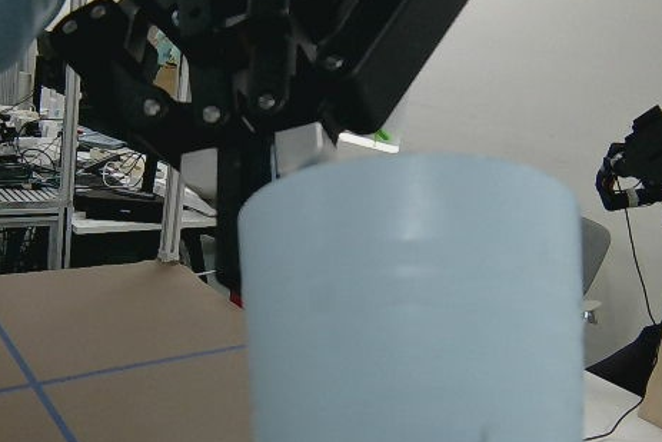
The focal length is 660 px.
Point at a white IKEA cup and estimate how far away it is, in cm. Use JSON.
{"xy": [413, 279], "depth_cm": 11.6}
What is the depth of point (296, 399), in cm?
12.3
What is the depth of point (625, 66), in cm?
248.7
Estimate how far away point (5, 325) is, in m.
1.009
